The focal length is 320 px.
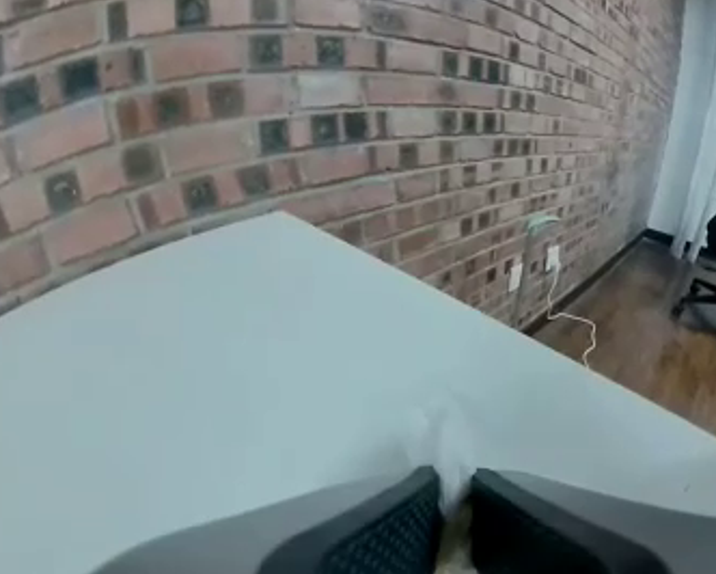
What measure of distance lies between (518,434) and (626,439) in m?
0.057

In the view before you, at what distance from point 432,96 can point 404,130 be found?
0.096 metres

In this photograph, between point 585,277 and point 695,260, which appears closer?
point 585,277

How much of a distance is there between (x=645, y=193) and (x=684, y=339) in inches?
50.77

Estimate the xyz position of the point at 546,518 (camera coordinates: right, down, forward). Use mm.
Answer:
(41, 55, 56)

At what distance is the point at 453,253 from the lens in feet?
2.543

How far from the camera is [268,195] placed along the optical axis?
0.497 meters

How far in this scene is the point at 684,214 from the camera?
1.646m

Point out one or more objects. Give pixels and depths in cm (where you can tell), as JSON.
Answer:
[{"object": "white tissue", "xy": [447, 480]}, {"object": "tabletop", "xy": [152, 383], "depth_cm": 21.2}]

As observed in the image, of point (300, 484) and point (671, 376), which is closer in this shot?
point (300, 484)

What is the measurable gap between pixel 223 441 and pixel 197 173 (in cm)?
38.1

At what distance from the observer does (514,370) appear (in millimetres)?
170

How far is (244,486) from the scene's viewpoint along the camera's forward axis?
14.1 centimetres

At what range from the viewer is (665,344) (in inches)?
40.99

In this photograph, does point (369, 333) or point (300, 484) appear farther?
point (369, 333)

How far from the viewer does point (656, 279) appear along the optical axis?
4.937ft

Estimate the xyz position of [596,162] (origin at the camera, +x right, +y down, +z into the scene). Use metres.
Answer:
(0.954, -0.547, 1.066)

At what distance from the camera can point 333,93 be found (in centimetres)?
48.3
